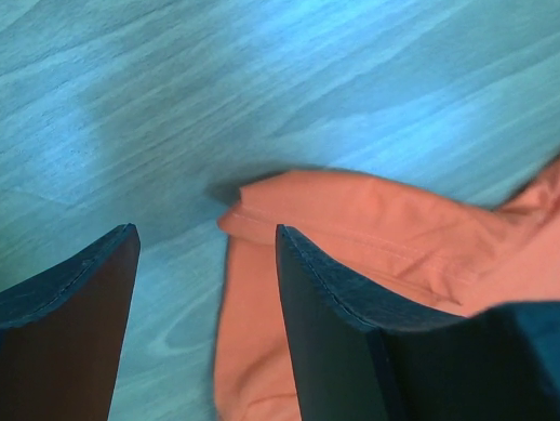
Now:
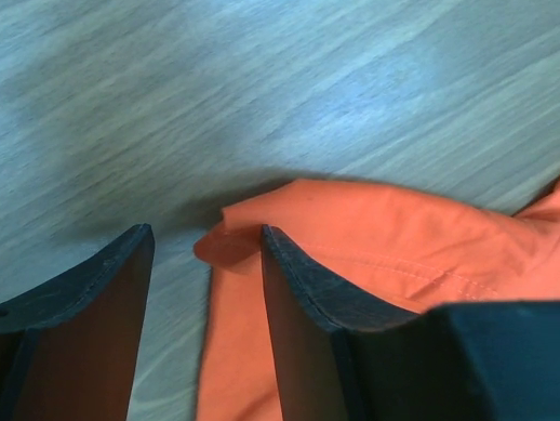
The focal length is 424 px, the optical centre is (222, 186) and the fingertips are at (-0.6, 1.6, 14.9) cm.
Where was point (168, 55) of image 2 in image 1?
[198, 72]
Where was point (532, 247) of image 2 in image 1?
[502, 234]
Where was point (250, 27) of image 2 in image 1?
[258, 53]
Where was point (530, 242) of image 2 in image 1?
[500, 230]
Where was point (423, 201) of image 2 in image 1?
[401, 191]
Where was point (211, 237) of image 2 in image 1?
[229, 212]
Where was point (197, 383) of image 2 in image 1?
[216, 336]
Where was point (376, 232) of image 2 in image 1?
[363, 215]
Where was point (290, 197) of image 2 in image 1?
[290, 182]
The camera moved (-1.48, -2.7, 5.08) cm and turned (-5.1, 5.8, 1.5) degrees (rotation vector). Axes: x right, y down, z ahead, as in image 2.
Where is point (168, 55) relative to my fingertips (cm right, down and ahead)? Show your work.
In image 1: (198, 72)
Lens distortion: small
Without the rotation = (198, 72) rotated by (5.1, -5.8, -1.5) degrees = (150, 30)
Parallax in y = 30 - 55 = -25 px
Pixels from centre = 30 - 186 = -156 px
Depth = (focal length · move down - pixels from centre · move ahead) / parallax = (424 · (-2.7) - (-156) · 5.08) / (-25) = (-1144.8 - (-792.48)) / (-25) = -352.32 / (-25) = 14.1 cm
Right of the camera = (x - centre x) · depth / focal length = (168 - 222) · 14.1 / 424 = -1.8 cm
Down from the camera = (y - centre y) · depth / focal length = (55 - 186) · 14.1 / 424 = -4.4 cm
From the fingertips = (right, down, depth) - fingertips = (-1.8, -4.4, 14.1) - (-0.6, 1.6, 14.9) = (-1.2, -6.0, -0.8) cm
Between the fingers? no
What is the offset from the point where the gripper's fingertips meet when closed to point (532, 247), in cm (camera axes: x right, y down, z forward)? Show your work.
In image 1: (502, 234)
Lens distortion: small
Without the rotation = (502, 234) rotated by (5.1, -5.8, -1.5) degrees = (443, 188)
Parallax in x = 443 - 532 = -89 px
Pixels from centre = 443 - 222 = 221 px
Depth = (focal length · move right - pixels from centre · move ahead) / parallax = (424 · (-1.48) - 221 · 5.08) / (-89) = (-627.52 - 1122.68) / (-89) = -1750.2 / (-89) = 19.7 cm
Right of the camera ≈ 14.6 cm
Down from the camera ≈ 2.8 cm
From the fingertips = (right, down, depth) - fingertips = (14.6, 2.8, 19.7) - (-0.6, 1.6, 14.9) = (15.2, 1.2, 4.8) cm
Between the fingers? no
